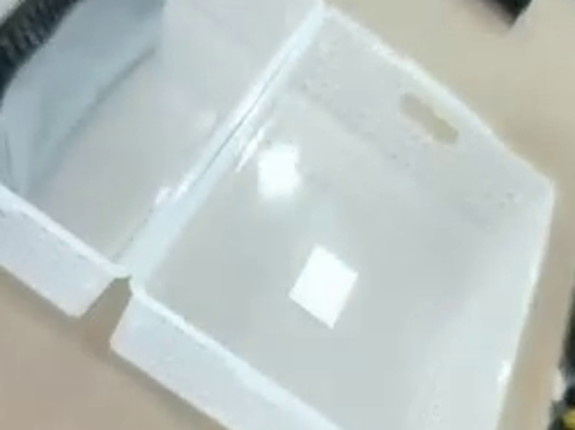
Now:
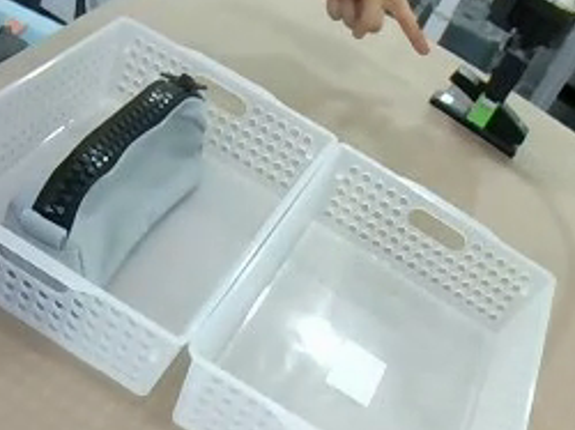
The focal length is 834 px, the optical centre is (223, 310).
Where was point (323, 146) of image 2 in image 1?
[307, 9]
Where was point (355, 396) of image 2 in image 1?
[320, 315]
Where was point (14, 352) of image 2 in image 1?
out of view
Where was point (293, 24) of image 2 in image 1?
out of view
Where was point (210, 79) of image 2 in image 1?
out of view
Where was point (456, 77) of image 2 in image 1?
out of view
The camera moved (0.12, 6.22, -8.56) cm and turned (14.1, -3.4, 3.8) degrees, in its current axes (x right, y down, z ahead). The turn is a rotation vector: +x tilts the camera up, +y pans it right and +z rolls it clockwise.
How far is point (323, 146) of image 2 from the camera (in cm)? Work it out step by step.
In image 1: (307, 9)
Lens distortion: too large to triangulate
Depth by eye ≈ 67.2 cm
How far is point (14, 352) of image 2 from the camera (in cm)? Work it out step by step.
In image 1: out of view, so can't triangulate
Depth by eye ≈ 51.2 cm
